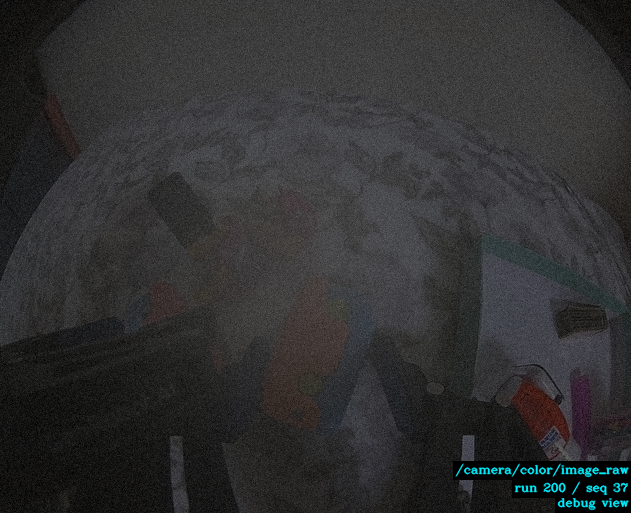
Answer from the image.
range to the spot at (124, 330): 128 millimetres
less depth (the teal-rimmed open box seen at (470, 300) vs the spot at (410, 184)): The teal-rimmed open box seen at (470, 300)
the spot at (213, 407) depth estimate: 64 millimetres
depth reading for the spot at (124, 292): 141 millimetres
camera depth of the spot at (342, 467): 93 millimetres
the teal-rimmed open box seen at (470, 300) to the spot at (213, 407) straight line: 126 millimetres
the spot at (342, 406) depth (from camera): 96 millimetres
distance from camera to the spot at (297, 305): 112 millimetres
